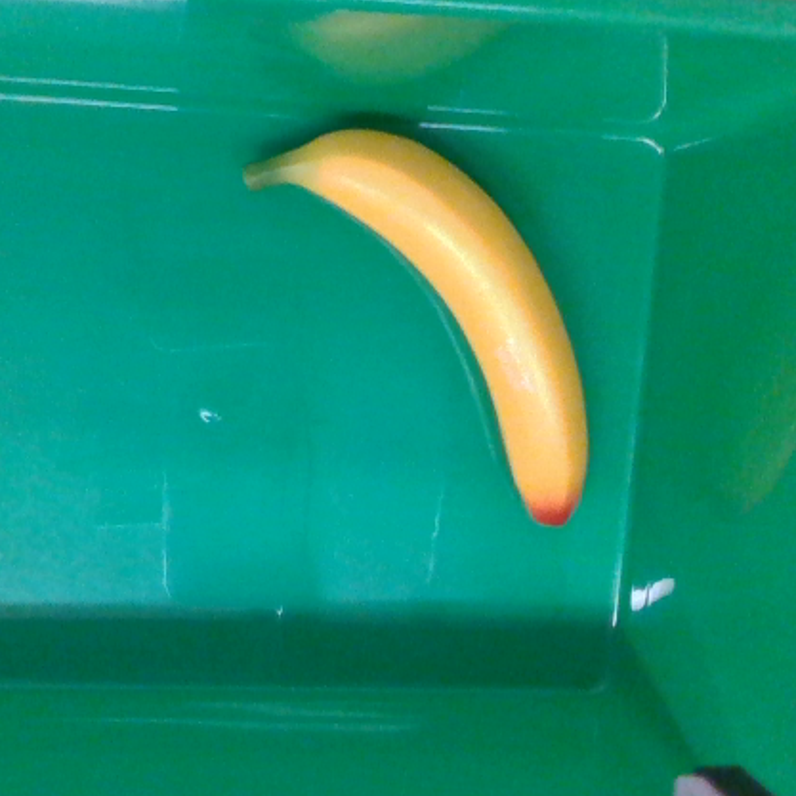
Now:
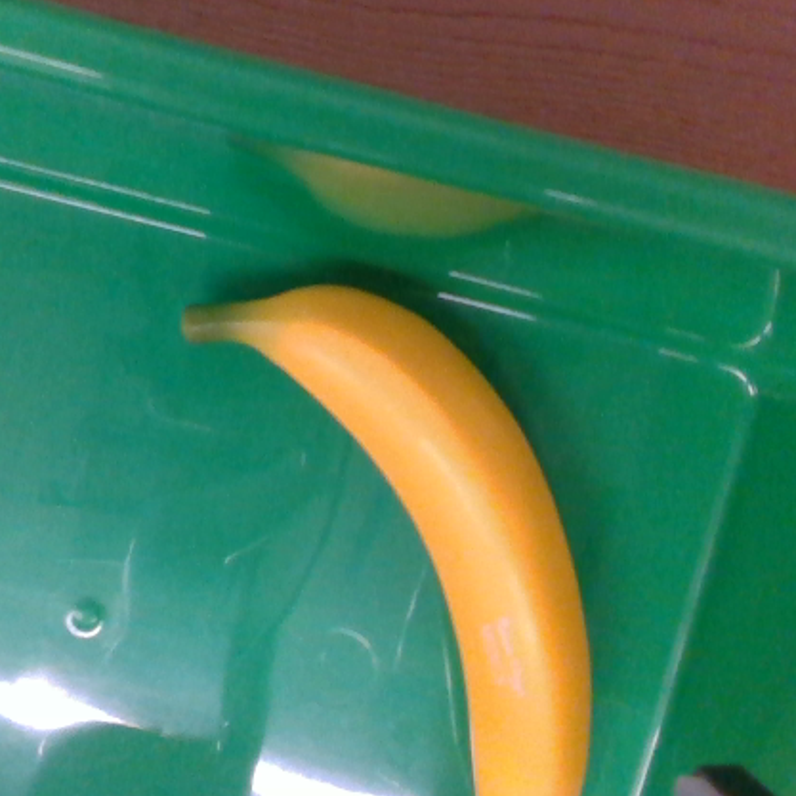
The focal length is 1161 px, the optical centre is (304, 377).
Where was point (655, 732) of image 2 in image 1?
[634, 417]
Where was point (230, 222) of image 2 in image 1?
[261, 98]
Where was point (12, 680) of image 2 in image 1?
[166, 464]
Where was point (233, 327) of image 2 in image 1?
[282, 172]
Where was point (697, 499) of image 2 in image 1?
[636, 241]
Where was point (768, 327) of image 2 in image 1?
[664, 102]
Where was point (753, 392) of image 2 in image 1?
[660, 151]
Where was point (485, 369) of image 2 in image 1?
[466, 173]
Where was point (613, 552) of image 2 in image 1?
[582, 292]
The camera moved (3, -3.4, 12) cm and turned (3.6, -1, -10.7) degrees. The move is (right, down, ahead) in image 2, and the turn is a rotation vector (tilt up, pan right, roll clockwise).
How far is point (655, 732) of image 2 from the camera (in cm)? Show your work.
In image 1: (634, 417)
Lens distortion: small
Corrected for the turn = (634, 417) rotated by (-3.6, 1, 10.7) degrees = (638, 554)
Disparity in y = 554 - 732 = -178 px
Pixels from centre = 554 - 377 = 177 px
Depth = (focal length × move down - pixels from centre × move ahead) / disparity = (1161 × (-3.4) - 177 × 12) / (-178) = (-3947.4 - 2124) / (-178) = -6071.4 / (-178) = 34.1 cm
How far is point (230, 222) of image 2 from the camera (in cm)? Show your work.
In image 1: (261, 98)
Lens distortion: small
Corrected for the turn = (261, 98) rotated by (-3.6, 1, 10.7) degrees = (327, 173)
Disparity in x = 327 - 230 = 97 px
Pixels from centre = 327 - 304 = 23 px
Depth = (focal length × move right - pixels from centre × move ahead) / disparity = (1161 × 3 - 23 × 12) / 97 = (3483 - 276) / 97 = 3207 / 97 = 33.1 cm
